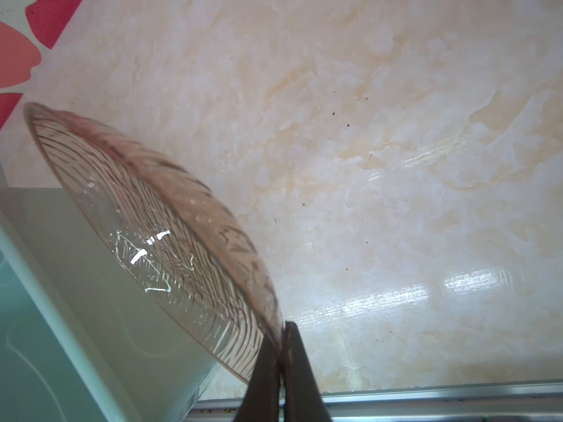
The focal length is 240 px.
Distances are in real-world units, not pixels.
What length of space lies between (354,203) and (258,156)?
0.134m

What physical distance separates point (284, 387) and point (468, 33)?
0.977 feet

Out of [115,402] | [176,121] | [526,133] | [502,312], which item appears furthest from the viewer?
[176,121]

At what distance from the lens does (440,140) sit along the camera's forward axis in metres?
0.232

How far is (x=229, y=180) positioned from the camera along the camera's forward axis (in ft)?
1.094

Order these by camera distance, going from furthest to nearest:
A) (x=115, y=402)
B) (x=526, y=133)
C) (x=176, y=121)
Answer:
(x=176, y=121), (x=526, y=133), (x=115, y=402)

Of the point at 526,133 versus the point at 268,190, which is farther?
the point at 268,190

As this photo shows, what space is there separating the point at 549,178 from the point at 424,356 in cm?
19.7

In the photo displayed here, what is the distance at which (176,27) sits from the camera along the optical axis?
341 millimetres

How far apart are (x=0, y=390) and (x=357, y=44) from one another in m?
0.577

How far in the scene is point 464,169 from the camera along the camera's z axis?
22.7 cm

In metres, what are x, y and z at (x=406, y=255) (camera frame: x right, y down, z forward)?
(0.133, 0.044, 0.255)

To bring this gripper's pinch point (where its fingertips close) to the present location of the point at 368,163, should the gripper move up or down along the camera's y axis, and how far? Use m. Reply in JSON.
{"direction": "up", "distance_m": 0.097}

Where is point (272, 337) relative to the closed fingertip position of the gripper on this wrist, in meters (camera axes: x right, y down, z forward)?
(-0.003, -0.005, -0.010)

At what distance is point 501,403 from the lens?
24.2 centimetres

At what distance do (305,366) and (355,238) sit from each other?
214mm

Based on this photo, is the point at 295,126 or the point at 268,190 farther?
the point at 268,190

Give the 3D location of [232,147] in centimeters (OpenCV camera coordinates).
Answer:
(-6.9, -8.2, 32.5)

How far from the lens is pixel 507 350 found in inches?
9.16

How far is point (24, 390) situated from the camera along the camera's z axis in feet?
1.013

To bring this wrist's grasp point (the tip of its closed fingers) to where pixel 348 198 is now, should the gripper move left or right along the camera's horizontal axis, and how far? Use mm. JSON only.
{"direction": "right", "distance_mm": 77}

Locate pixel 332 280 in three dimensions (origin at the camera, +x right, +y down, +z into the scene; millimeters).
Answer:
(62, 78, 290)

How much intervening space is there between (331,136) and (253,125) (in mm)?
105

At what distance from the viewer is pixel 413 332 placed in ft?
0.859

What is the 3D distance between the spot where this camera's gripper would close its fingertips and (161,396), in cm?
17.5

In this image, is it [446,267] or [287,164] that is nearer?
[446,267]

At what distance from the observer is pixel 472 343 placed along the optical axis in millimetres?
243
